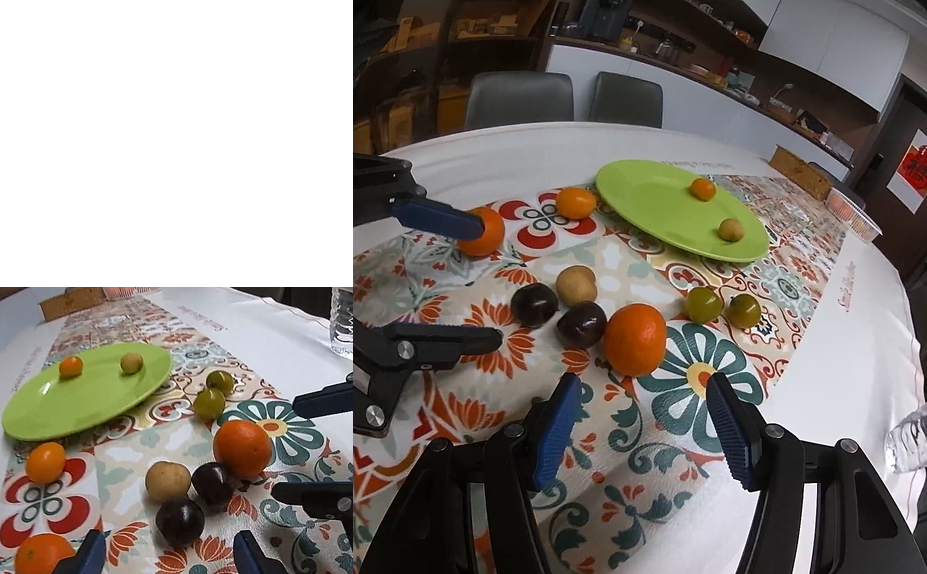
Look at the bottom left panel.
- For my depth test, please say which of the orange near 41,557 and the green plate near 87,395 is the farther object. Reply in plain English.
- Measured from the camera, the farther of the orange near 41,557 and the green plate near 87,395 is the green plate.
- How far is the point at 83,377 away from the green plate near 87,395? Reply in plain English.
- In the real scene, the point at 83,377 and the green plate near 87,395 are separated by 2.4 inches, point to point.
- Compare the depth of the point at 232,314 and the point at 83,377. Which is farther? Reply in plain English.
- Of the point at 232,314 and the point at 83,377, the one with the larger depth is the point at 232,314.
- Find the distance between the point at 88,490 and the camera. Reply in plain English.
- The point at 88,490 appears at a camera distance of 7.3 inches.
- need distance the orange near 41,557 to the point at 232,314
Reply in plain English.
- The actual distance between the orange near 41,557 and the point at 232,314 is close to 22.3 inches.
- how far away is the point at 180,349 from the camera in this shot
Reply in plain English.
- The point at 180,349 is at a depth of 15.0 inches.
